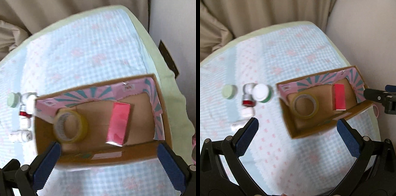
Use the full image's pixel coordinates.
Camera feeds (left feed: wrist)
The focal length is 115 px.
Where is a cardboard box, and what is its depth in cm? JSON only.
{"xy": [108, 159], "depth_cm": 21.3}
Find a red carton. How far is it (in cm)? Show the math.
Pixel: (118, 126)
Edge pixels: (114, 145), (123, 102)
Size in the image = √((123 − 114)² + (145 − 102)²) = 44 px
Physical size ≈ 10.4 cm
Distance from the camera = focal length × physical size ÷ size in the image = 115 × 10.4 ÷ 44 = 27.2 cm
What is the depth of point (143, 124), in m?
0.285
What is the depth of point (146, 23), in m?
0.551
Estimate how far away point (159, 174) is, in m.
0.252
